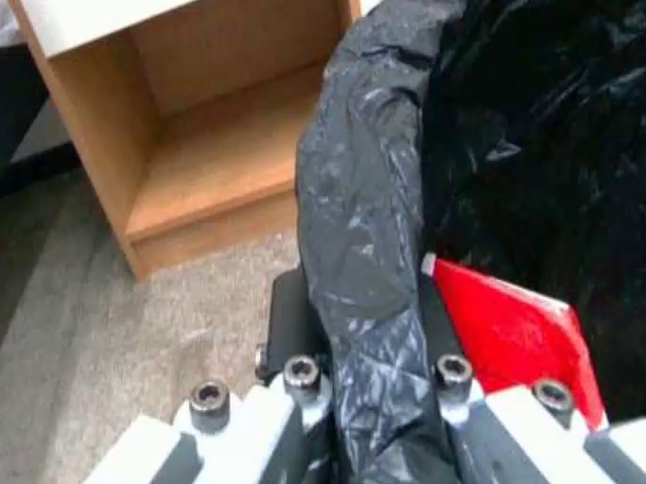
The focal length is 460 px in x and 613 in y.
What is the depth value of pixel <584, 176>?
1) 10.3 centimetres
2) 20.5 centimetres
Answer: 2
Need the camera-distance difference: pixel <150, 37> minus pixel <320, 405>.
1) 155.2 centimetres
2) 72.6 centimetres
Answer: 2
How far does the camera sit from pixel <633, 83>?
1) 18.4 centimetres
2) 11.3 centimetres
Answer: 1
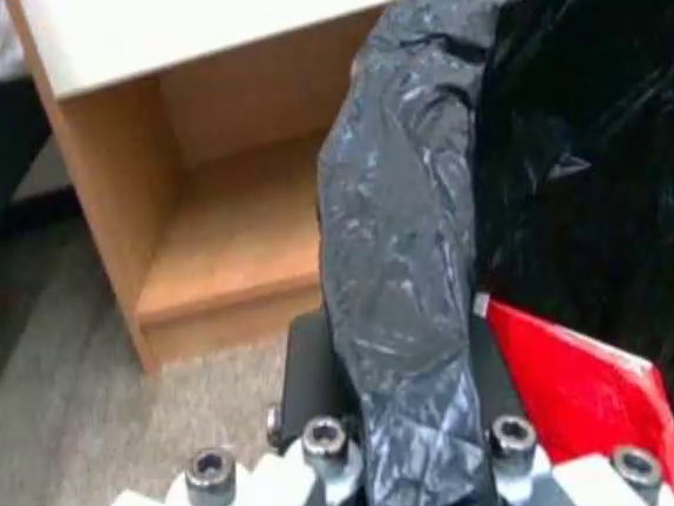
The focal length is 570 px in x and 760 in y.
What is the depth value of pixel <348, 444>?
1) 9.6 centimetres
2) 4.9 centimetres
Answer: 1
How far does the camera sit from pixel <129, 74>?
1) 16.8 centimetres
2) 30.7 centimetres
3) 56.0 centimetres
4) 9.2 centimetres
Answer: 3
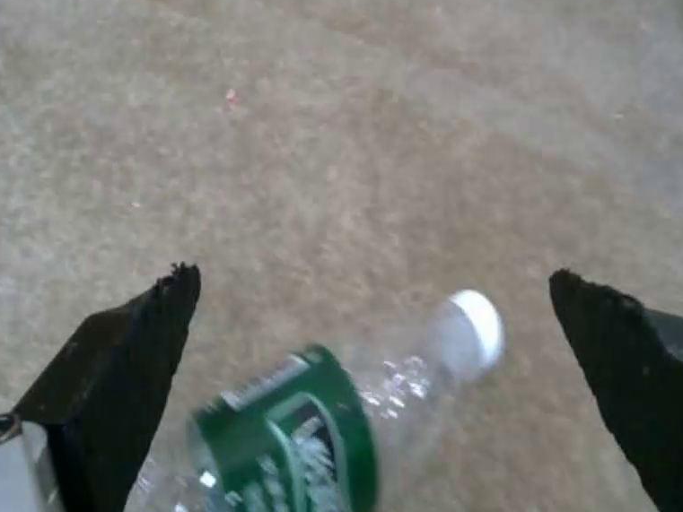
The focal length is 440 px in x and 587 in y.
What is the depth value of pixel <504, 130>?
1) 9.1 centimetres
2) 18.2 centimetres
3) 36.6 centimetres
Answer: 3
How far does the camera sit from pixel <484, 340>?
1) 11.7 centimetres
2) 5.9 centimetres
3) 23.2 centimetres
Answer: 3
